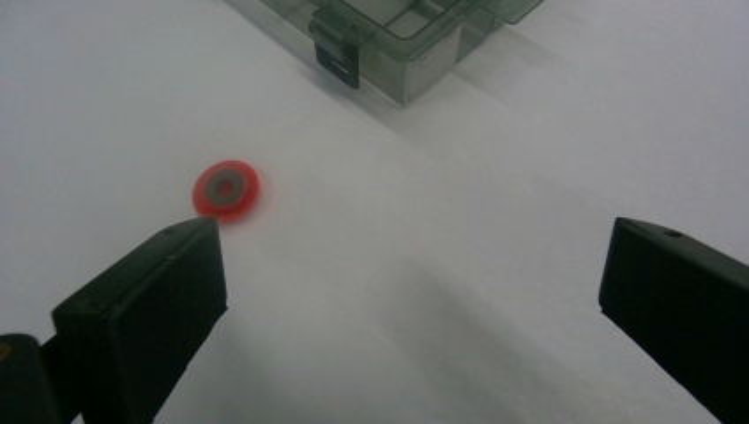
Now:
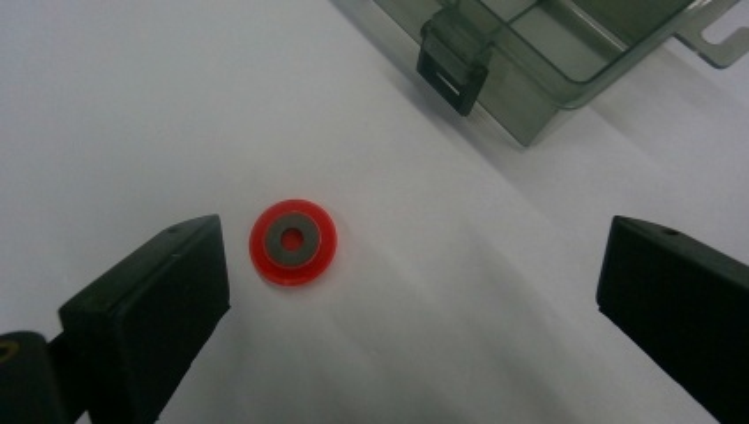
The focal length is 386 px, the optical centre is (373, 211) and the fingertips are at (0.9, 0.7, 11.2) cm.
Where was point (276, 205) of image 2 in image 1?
[213, 166]
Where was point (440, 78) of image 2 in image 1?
[334, 64]
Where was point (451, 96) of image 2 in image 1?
[343, 76]
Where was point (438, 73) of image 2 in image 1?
[332, 61]
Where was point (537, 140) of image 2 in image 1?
[408, 97]
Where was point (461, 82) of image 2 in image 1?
[341, 60]
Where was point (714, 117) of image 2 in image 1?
[546, 70]
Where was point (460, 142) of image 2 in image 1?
[356, 110]
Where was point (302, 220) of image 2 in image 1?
[232, 173]
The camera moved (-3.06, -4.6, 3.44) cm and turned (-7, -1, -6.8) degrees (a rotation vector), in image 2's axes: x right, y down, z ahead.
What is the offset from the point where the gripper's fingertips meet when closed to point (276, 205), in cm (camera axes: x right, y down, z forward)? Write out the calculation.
Same point in image 1: (213, 166)
Lens distortion: small
Corrected for the turn = (213, 166) rotated by (7, 1, 6.8) degrees = (226, 99)
Shift in y = 99 - 205 = -106 px
Pixels from centre = 99 - 211 = -112 px
Depth = (focal length * move down - pixels from centre * move ahead) / shift = (386 * (-4.6) - (-112) * 3.44) / (-106) = (-1775.6 - (-385.28)) / (-106) = -1390.32 / (-106) = 13.1 cm
Right of the camera = (x - centre x) * depth / focal length = (276 - 373) * 13.1 / 386 = -3.3 cm
Down from the camera = (y - centre y) * depth / focal length = (205 - 211) * 13.1 / 386 = -0.2 cm
From the fingertips = (right, down, depth) - fingertips = (-3.3, -0.2, 13.1) - (0.9, 0.7, 11.2) = (-4.2, -0.9, 1.9) cm
Between the fingers? no
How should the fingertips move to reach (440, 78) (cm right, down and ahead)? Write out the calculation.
Same point in image 1: (334, 64)
Lens distortion: small
Corrected for the turn = (334, 64) rotated by (7, 1, 6.8) degrees = (360, 4)
Shift in x = 360 - 440 = -80 px
Pixels from centre = 360 - 373 = -13 px
Depth = (focal length * move right - pixels from centre * move ahead) / shift = (386 * (-3.06) - (-13) * 3.44) / (-80) = (-1181.16 - (-44.72)) / (-80) = -1136.44 / (-80) = 14.2 cm
Right of the camera = (x - centre x) * depth / focal length = (440 - 373) * 14.2 / 386 = 2.5 cm
Down from the camera = (y - centre y) * depth / focal length = (78 - 211) * 14.2 / 386 = -4.9 cm
From the fingertips = (right, down, depth) - fingertips = (2.5, -4.9, 14.2) - (0.9, 0.7, 11.2) = (1.6, -5.6, 3.0) cm
Between the fingers? no
